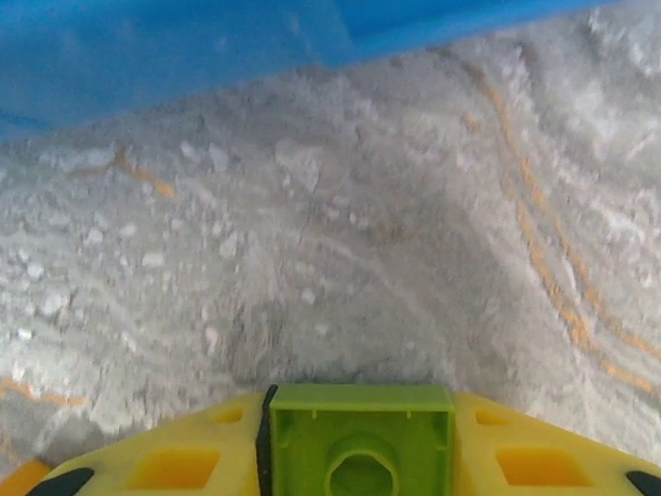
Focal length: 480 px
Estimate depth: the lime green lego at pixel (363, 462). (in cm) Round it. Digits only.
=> 8
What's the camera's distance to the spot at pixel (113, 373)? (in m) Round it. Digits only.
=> 0.10
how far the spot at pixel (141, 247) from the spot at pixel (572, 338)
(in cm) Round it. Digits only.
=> 9
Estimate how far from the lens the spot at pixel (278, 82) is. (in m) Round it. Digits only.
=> 0.09
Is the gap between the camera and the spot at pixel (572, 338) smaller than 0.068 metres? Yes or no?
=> No.
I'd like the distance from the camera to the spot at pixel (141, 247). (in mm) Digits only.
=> 97
